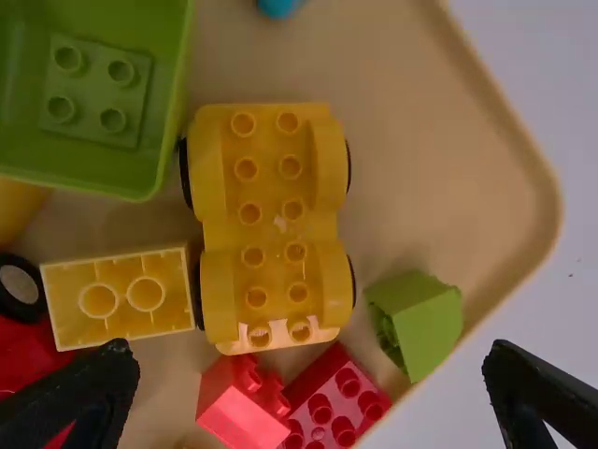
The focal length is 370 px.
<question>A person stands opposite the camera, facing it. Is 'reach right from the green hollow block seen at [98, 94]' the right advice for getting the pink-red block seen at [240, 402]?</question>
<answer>No.</answer>
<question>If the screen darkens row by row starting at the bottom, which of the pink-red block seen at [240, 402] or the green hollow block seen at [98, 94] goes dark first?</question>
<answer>The pink-red block.</answer>
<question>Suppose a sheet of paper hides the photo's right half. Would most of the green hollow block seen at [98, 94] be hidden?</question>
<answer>No.</answer>
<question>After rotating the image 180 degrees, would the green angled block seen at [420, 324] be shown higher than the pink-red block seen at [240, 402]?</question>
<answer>No.</answer>
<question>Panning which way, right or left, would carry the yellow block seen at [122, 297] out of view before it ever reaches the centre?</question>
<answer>Right.</answer>
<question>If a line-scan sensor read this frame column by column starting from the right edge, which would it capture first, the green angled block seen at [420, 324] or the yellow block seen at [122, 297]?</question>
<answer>The green angled block.</answer>
